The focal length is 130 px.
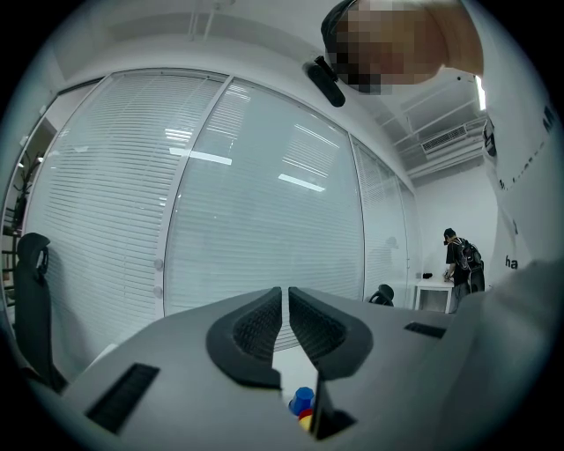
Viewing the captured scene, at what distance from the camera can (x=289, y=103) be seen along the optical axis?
0.770 m

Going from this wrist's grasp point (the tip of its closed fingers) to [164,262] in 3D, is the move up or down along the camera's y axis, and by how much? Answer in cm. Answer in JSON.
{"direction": "down", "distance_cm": 7.6}

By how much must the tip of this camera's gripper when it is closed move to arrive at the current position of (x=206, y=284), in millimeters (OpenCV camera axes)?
(-274, 158, 293)

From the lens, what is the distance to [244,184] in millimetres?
530

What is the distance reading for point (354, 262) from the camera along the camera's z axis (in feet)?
2.511

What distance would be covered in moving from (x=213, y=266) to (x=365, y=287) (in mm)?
926

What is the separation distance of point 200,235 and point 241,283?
0.756 feet

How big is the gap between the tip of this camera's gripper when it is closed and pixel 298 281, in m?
0.513

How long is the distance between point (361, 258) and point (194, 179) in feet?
3.361

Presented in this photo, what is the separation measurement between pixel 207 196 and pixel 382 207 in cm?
134.5

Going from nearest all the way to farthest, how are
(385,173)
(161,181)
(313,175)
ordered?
(161,181)
(313,175)
(385,173)

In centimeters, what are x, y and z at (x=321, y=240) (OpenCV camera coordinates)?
(19.8, 8.9, 66.6)

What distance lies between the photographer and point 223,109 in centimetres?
53.4

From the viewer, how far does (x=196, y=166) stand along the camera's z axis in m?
0.444

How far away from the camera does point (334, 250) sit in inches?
27.51

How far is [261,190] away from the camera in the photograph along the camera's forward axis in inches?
22.05

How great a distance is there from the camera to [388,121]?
5.062 feet

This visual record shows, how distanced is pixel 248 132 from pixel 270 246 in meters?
0.567

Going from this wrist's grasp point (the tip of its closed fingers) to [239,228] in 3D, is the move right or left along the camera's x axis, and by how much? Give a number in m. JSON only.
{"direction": "left", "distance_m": 0.174}

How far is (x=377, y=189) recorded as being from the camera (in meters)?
1.079

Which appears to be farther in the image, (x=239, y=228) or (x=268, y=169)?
(x=268, y=169)

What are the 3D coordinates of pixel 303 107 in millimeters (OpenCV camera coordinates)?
(160, -900, 828)

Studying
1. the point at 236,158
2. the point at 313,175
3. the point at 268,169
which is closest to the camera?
the point at 236,158

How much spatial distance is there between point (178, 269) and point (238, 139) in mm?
597

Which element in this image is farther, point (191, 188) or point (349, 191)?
point (349, 191)

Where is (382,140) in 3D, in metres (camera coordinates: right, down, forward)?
(1.495, -1.261, 1.529)
